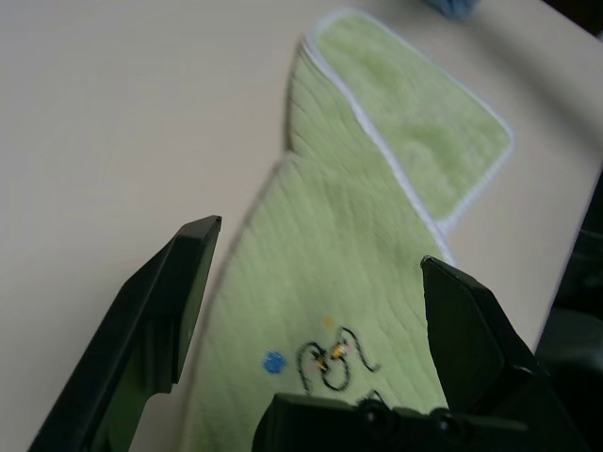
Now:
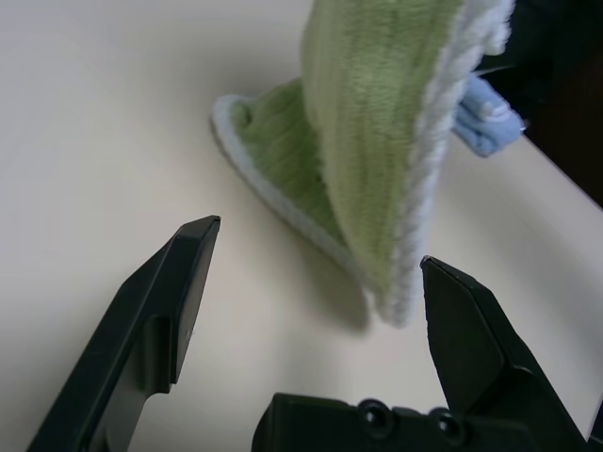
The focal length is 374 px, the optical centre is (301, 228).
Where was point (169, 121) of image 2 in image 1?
[163, 94]
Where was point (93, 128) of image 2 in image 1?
[109, 127]
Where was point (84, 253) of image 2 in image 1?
[163, 233]
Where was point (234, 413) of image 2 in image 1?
[320, 305]
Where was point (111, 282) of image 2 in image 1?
hidden
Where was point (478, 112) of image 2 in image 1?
out of view
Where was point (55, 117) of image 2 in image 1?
[74, 129]
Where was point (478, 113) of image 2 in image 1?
out of view
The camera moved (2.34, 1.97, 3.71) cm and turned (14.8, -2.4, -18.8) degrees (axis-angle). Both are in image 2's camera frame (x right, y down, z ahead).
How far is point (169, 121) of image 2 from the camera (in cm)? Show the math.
Match in image 1: (163, 94)
Lens distortion: small
Corrected for the turn = (163, 94) rotated by (-14.8, 2.4, 18.8) degrees = (220, 164)
Disparity in x = 220 − 169 = 51 px
Pixels from centre = 220 − 301 = -81 px
Depth = (focal length × move right − pixels from centre × move ahead) / disparity = (374 × 2.34 − (-81) × 3.71) / 51 = (875.16 − (-300.51)) / 51 = 1175.67 / 51 = 23.1 cm
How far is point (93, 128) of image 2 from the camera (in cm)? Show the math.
Match in image 1: (109, 127)
Lens distortion: small
Corrected for the turn = (109, 127) rotated by (-14.8, 2.4, 18.8) degrees = (162, 176)
Disparity in x = 162 − 93 = 69 px
Pixels from centre = 162 − 301 = -139 px
Depth = (focal length × move right − pixels from centre × move ahead) / disparity = (374 × 2.34 − (-139) × 3.71) / 69 = (875.16 − (-515.69)) / 69 = 1390.85 / 69 = 20.2 cm
